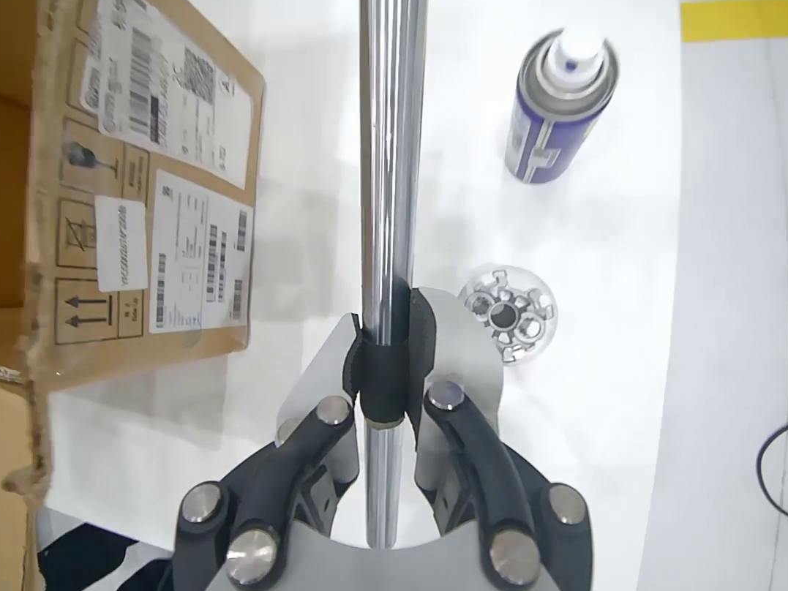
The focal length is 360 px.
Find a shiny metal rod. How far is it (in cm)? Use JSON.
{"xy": [388, 132], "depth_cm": 9.4}
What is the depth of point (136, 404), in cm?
34.5
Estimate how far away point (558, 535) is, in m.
0.07
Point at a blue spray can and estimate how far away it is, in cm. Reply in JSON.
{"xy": [559, 112], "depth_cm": 15.5}
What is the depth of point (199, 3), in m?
0.31
